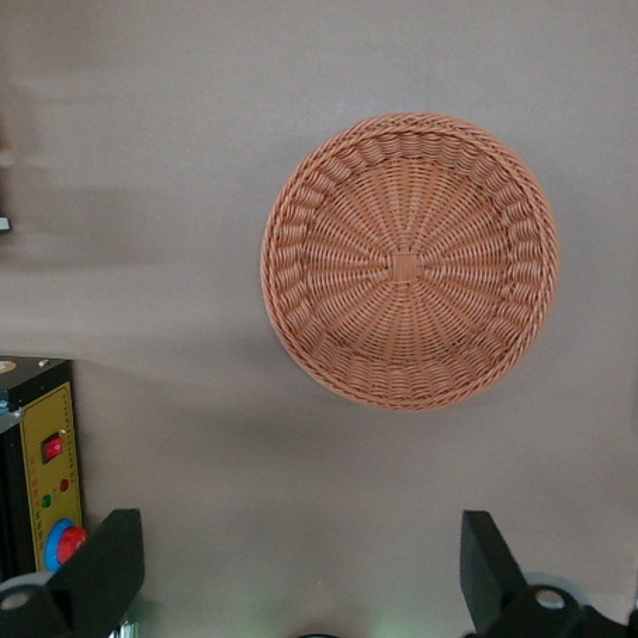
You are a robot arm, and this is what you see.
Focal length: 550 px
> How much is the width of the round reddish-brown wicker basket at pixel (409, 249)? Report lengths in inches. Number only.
11.3
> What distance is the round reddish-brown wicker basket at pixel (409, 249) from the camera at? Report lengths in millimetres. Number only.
572
